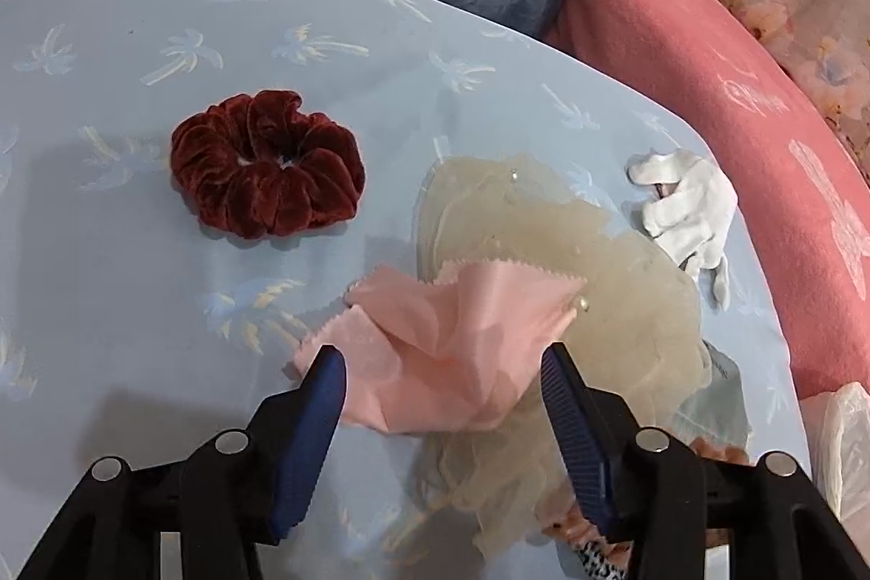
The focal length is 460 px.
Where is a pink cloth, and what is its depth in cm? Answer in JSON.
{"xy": [458, 338], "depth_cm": 14.3}
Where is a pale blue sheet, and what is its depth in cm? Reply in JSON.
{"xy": [66, 212], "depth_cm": 13.8}
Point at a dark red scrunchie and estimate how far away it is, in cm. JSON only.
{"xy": [269, 164], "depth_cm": 16.0}
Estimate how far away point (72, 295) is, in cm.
12.6
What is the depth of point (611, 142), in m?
0.32
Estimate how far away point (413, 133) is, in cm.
23.6
